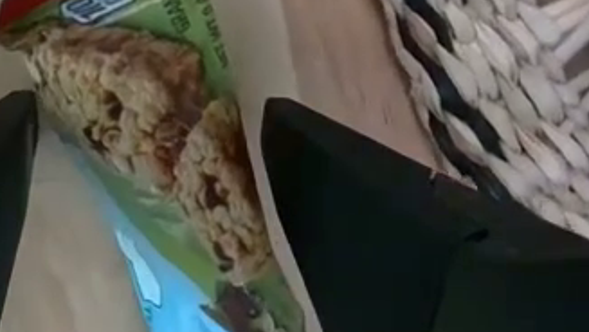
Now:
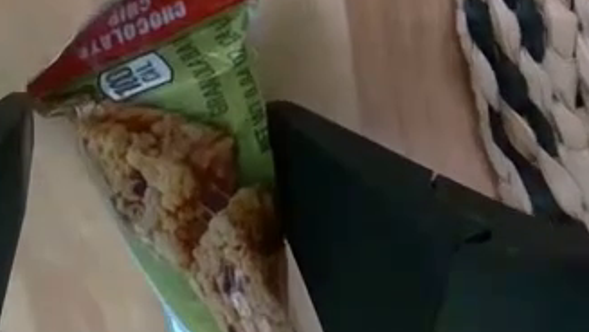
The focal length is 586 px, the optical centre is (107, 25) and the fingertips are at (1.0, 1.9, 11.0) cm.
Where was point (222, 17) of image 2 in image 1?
out of view
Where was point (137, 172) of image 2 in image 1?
[112, 94]
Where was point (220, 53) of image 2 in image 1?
out of view
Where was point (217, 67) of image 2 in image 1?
out of view
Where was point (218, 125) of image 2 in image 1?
[184, 40]
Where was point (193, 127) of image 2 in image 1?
[161, 44]
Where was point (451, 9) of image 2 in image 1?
out of view
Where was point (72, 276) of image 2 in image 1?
[31, 253]
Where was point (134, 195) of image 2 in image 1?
[109, 120]
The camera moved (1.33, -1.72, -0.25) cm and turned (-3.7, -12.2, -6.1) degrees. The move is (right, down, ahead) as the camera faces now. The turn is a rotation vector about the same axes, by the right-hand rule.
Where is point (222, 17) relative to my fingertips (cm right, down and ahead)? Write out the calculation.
In image 1: out of view, so can't triangulate
Estimated depth ≈ 9.5 cm
Right of the camera = (x - centre x) × depth / focal length = (222 - 107) × 9.5 / 586 = 1.9 cm
Down from the camera = (y - centre y) × depth / focal length = (17 - 25) × 9.5 / 586 = -0.1 cm
Offset = (right, down, depth) - fingertips = (1.9, -0.1, 9.5) - (1.0, 1.9, 11.0) = (0.9, -2.0, -1.5) cm
Between the fingers? no
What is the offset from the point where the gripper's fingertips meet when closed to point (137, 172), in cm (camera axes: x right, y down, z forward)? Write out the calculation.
In image 1: (112, 94)
Lens distortion: small
Without the rotation = (112, 94) rotated by (3.7, 12.2, 6.1) degrees = (233, 64)
Shift in y = 64 - 172 = -108 px
Pixels from centre = 64 - 25 = 39 px
Depth = (focal length × move down - pixels from centre × move ahead) / shift = (586 × (-1.72) - 39 × (-0.25)) / (-108) = (-1007.92 - (-9.75)) / (-108) = -998.17 / (-108) = 9.2 cm
Right of the camera = (x - centre x) × depth / focal length = (137 - 107) × 9.2 / 586 = 0.5 cm
Down from the camera = (y - centre y) × depth / focal length = (172 - 25) × 9.2 / 586 = 2.3 cm
Offset = (right, down, depth) - fingertips = (0.5, 2.3, 9.2) - (1.0, 1.9, 11.0) = (-0.5, 0.4, -1.8) cm
Between the fingers? yes
